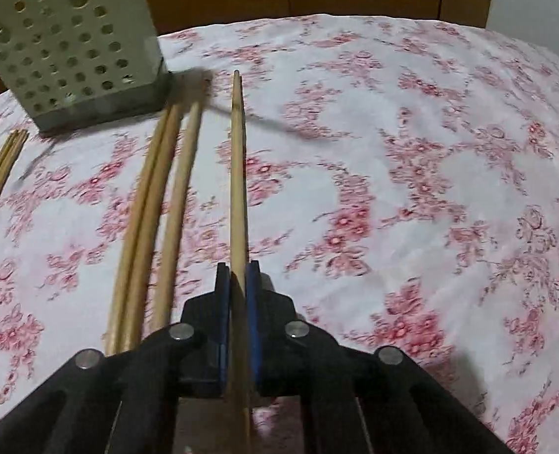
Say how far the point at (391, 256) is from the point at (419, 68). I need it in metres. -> About 0.193 metres
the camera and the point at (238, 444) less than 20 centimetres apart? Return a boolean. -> True
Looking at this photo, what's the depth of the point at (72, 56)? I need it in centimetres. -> About 14.7 centimetres
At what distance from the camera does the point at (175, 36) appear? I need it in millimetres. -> About 273 millimetres
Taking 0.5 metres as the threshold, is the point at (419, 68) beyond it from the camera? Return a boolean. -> False
